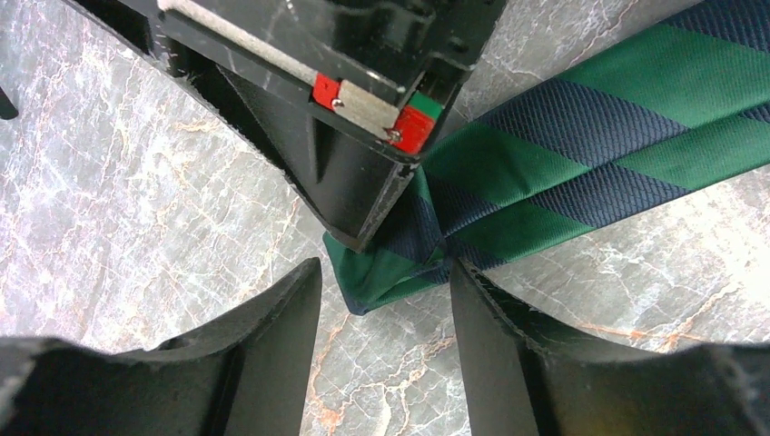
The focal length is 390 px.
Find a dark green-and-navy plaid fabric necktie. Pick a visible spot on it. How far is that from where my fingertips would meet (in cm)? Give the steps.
Where the fingertips would meet: at (385, 268), depth ≈ 14.9 cm
Dark green-and-navy plaid fabric necktie: at (643, 126), depth ≈ 11.2 cm
Forward = object depth - fingertip depth = 11.2 - 14.9 = -3.7 cm
Right of the fingertips ≈ 7.5 cm
Down from the fingertips ≈ -4.5 cm
Straight-line distance = sqrt(forward^2 + right^2 + down^2) = sqrt((-3.7)^2 + 7.5^2 + (-4.5)^2) = 9.5 cm
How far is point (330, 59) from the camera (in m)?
0.053
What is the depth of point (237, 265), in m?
0.196
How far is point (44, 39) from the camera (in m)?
0.230
